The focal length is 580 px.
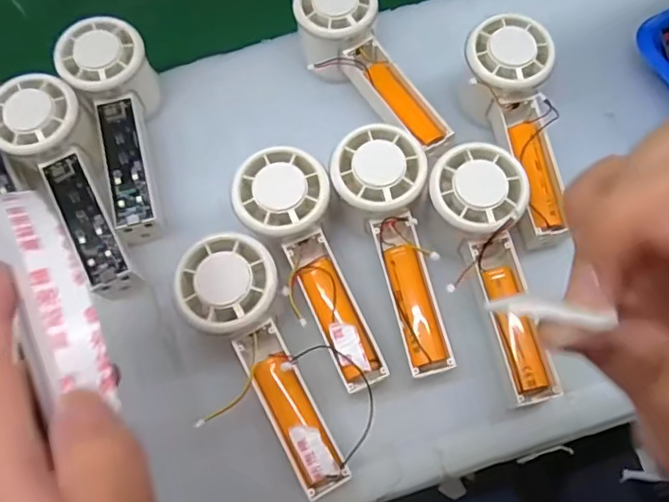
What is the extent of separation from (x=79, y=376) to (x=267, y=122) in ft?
0.889

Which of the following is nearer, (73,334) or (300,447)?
(73,334)

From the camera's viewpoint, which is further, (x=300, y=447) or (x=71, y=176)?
(x=71, y=176)

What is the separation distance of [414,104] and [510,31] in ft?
0.252

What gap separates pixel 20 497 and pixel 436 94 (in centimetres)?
36.3

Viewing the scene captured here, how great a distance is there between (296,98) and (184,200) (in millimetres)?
114

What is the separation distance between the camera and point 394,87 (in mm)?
398

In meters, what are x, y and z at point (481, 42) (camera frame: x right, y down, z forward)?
(0.097, -0.138, 0.374)

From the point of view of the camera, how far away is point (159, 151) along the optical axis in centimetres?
41.1

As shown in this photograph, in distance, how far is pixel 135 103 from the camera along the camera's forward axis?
40.4 centimetres

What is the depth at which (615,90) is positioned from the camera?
408 millimetres

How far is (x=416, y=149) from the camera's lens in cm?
34.2

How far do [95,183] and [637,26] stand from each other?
391 mm

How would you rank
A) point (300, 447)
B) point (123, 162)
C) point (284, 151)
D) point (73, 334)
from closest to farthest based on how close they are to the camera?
point (73, 334), point (300, 447), point (284, 151), point (123, 162)

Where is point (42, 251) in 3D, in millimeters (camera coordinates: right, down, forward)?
(-98, 0, 199)

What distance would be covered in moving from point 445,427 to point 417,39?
0.294 meters

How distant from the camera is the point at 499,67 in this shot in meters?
0.364

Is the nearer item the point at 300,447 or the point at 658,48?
the point at 300,447

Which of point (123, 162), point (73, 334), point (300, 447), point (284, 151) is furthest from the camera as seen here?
point (123, 162)

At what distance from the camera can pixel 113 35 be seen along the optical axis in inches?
15.63

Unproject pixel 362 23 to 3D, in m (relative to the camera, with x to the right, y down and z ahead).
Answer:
(0.019, -0.157, 0.395)

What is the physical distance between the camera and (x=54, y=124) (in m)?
0.375

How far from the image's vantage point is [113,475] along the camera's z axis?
17.0cm
